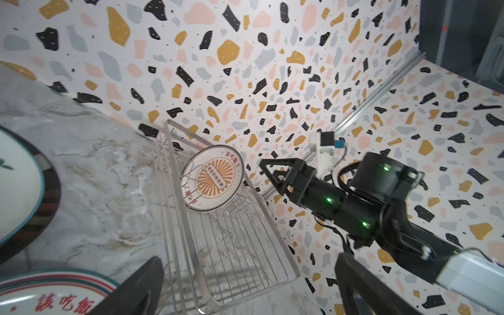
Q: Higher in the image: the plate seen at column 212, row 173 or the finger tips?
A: the plate seen at column 212, row 173
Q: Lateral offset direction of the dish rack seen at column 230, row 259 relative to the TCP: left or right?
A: left
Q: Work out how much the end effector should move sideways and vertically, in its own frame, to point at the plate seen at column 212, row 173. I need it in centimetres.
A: 9.0 centimetres to the left and 13.0 centimetres down
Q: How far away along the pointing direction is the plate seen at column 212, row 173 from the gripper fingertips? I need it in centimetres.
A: 32.0 centimetres
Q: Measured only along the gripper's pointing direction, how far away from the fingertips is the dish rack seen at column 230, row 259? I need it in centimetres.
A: 22.3 centimetres
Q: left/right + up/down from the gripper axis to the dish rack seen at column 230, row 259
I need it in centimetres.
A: 4.6 centimetres to the left and 30.0 centimetres down
